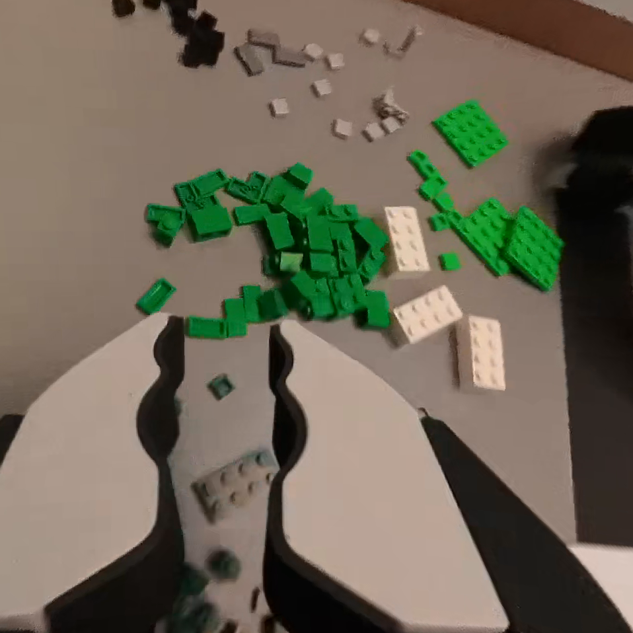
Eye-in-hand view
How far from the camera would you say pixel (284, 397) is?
4 inches
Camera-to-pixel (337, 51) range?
12 inches
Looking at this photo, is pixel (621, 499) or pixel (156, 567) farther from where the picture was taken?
Pixel (621, 499)
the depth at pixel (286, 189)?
10 inches
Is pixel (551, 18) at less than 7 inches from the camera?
No
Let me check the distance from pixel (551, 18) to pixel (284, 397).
13 inches
